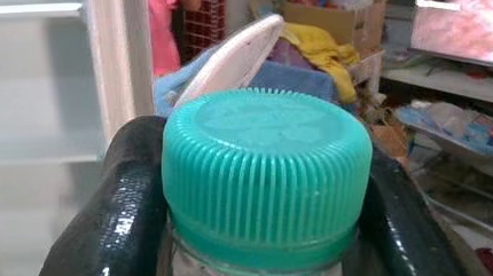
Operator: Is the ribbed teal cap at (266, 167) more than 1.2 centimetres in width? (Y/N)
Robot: Y
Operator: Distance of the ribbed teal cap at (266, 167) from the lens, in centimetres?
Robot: 6.0 centimetres
